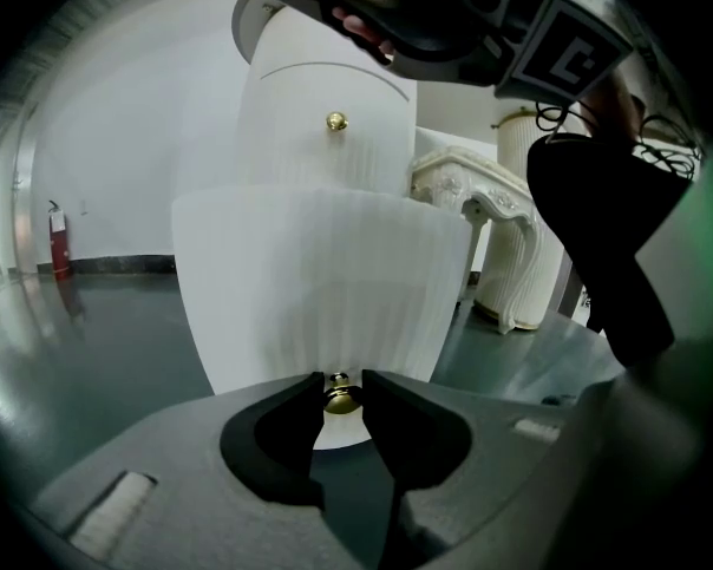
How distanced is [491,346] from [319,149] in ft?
1.918

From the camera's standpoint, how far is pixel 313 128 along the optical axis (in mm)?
183

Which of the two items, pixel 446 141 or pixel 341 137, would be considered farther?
pixel 446 141

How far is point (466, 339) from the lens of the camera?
44.4 cm

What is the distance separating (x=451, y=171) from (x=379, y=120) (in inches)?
6.09

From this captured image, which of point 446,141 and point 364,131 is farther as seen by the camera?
point 446,141

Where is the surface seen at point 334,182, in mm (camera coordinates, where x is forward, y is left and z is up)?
(215, 28, 136)

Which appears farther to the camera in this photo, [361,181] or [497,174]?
[497,174]

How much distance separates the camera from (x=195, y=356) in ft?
0.780

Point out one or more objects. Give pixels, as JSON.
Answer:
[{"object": "red fire extinguisher", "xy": [56, 234]}]

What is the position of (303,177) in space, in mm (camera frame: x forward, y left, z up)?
(203, 67, 139)

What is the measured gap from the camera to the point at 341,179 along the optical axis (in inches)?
8.53

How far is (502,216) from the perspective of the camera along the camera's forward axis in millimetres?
325

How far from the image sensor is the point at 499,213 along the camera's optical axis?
321mm

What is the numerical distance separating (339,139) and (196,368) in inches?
16.32

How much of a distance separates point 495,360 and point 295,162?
0.572 m

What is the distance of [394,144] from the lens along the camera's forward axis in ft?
0.780

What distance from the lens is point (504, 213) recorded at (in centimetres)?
32.1
